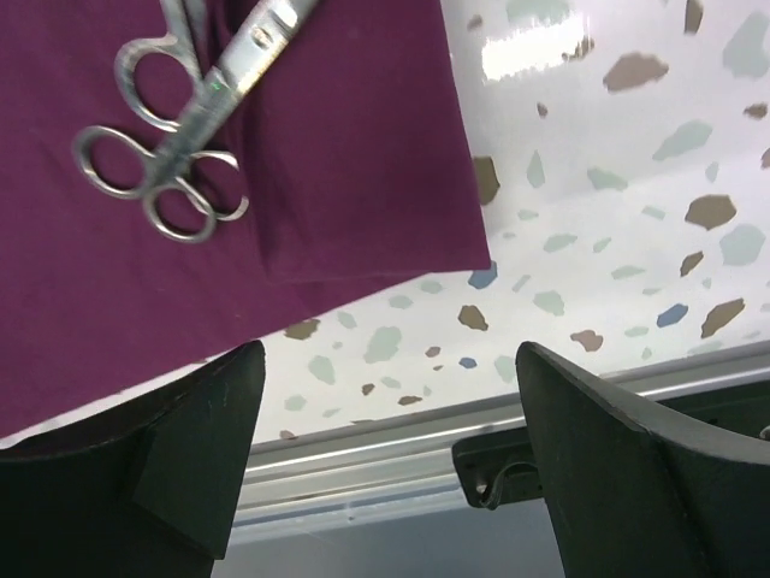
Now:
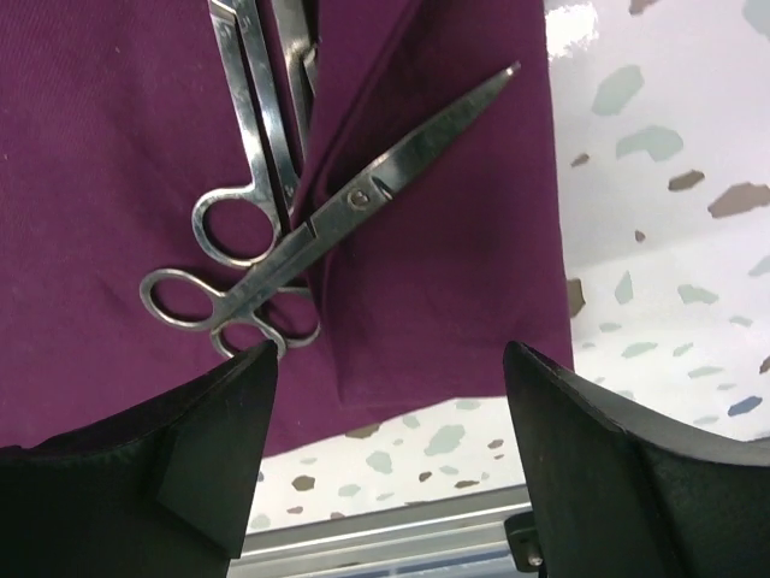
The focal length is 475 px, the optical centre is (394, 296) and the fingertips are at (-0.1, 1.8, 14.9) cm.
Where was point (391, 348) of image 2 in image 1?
[313, 221]
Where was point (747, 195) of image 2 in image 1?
[638, 68]
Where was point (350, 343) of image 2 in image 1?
[271, 210]
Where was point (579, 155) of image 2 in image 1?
[473, 17]
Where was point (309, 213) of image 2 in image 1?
[217, 55]
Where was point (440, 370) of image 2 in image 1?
[367, 256]
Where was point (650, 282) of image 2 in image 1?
[559, 163]
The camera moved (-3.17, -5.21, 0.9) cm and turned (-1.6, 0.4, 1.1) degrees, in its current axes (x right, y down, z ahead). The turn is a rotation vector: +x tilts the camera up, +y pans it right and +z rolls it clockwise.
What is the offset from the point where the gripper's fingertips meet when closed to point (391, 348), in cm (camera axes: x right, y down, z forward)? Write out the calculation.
Same point in image 1: (313, 221)
Lens distortion: small
With the camera's turn undone = (313, 221) rotated by (1.6, -0.4, -1.1) degrees = (308, 209)
Parallax in y = 209 − 348 = -139 px
Pixels from centre = 209 − 296 = -87 px
Depth = (focal length × move down − pixels from centre × move ahead) / parallax = (475 × (-5.21) − (-87) × 0.9) / (-139) = (-2474.75 − (-78.3)) / (-139) = -2396.45 / (-139) = 17.2 cm
Right of the camera = (x − centre x) × depth / focal length = (391 − 394) × 17.2 / 475 = -0.1 cm
Down from the camera = (y − centre y) × depth / focal length = (348 − 296) × 17.2 / 475 = 1.9 cm
From the fingertips = (right, down, depth) − fingertips = (-0.1, 1.9, 17.2) − (-0.1, 1.8, 14.9) = (0.0, 0.1, 2.3) cm
Between the fingers? maybe
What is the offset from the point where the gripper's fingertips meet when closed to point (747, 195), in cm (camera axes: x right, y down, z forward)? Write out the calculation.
Same point in image 1: (638, 68)
Lens distortion: small
With the camera's turn undone = (638, 68) rotated by (1.6, -0.4, -1.1) degrees = (633, 48)
Parallax in y = 48 − 195 = -147 px
Pixels from centre = 48 − 296 = -248 px
Depth = (focal length × move down − pixels from centre × move ahead) / parallax = (475 × (-5.21) − (-248) × 0.9) / (-147) = (-2474.75 − (-223.2)) / (-147) = -2251.55 / (-147) = 15.3 cm
Right of the camera ≈ 11.6 cm
Down from the camera ≈ -3.3 cm
From the fingertips = (right, down, depth) − fingertips = (11.6, -3.3, 15.3) − (-0.1, 1.8, 14.9) = (11.7, -5.1, 0.4) cm
Between the fingers? no
